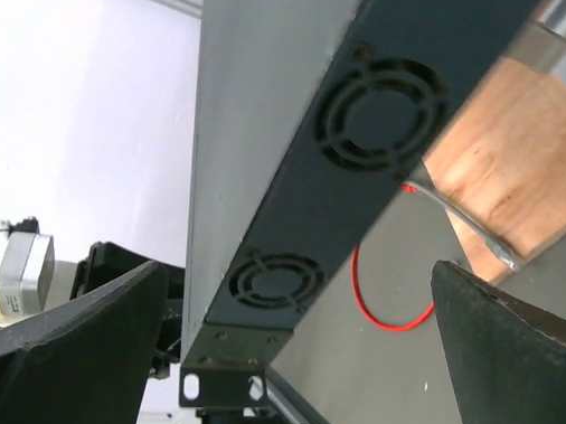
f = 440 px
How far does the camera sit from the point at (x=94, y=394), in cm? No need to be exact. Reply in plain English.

Roughly 10 cm from the viewpoint.

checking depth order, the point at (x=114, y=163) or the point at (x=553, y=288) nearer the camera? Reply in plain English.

The point at (x=553, y=288), I think.

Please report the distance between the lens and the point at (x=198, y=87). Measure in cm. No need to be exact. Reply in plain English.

It's 38 cm away.

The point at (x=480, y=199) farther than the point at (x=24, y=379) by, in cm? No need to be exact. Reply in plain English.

The point at (x=480, y=199) is farther by 36 cm.

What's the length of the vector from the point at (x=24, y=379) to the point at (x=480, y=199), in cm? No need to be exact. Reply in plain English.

Roughly 44 cm in a straight line.

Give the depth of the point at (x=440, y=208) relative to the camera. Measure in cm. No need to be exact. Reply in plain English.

Depth: 50 cm.

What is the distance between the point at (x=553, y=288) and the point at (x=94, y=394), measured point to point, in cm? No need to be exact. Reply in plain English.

~38 cm

